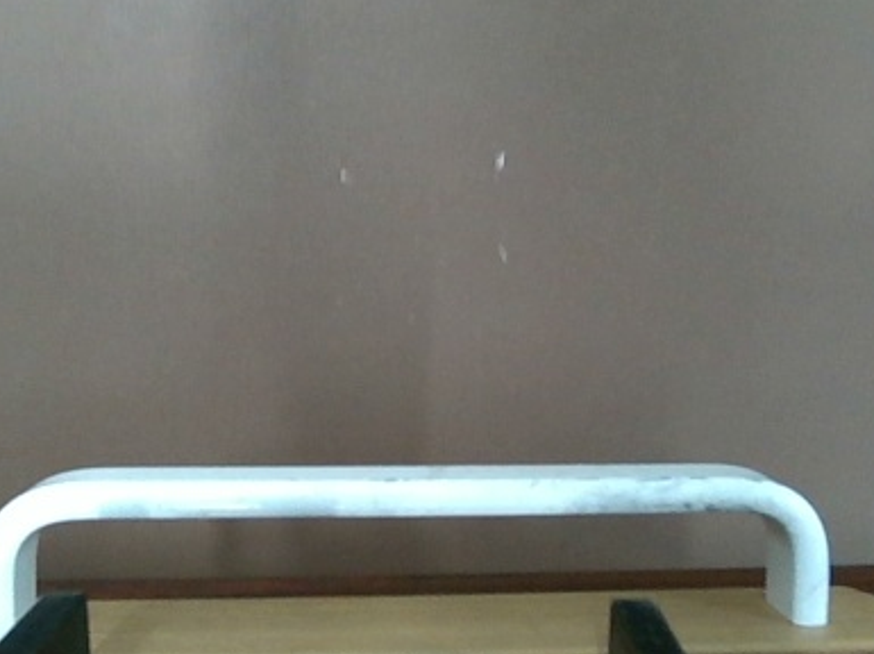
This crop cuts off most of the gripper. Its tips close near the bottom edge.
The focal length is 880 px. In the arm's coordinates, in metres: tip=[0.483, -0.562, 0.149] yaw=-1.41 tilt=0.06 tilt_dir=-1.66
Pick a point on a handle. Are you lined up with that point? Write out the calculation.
Handle: pixel (402, 498)
Going straight down, the gripper lands at: (352, 596)
Gap right in the picture ≈ 0.011 m
Gap up in the picture ≈ 0.019 m
Picture right, in the arm's axes = (cos(yaw), sin(yaw)) = (cos(-1.41), sin(-1.41)) = (0.160, -0.987)
Picture up, in the arm's axes = (-sin(yaw), cos(yaw)) = (0.987, 0.160)
Move = gap right · picture right + gap up · picture up = 0.011 · (0.160, -0.987) + 0.019 · (0.987, 0.160) = (0.021, -0.008) m
New position = tip + move = (0.483, -0.562) + (0.021, -0.008) = (0.504, -0.570) m
Distance to move = √(0.021² + (-0.008)²) = 0.022 m
Lined up (within 0.02 m)? 0.022 ≥ 0.02, so no
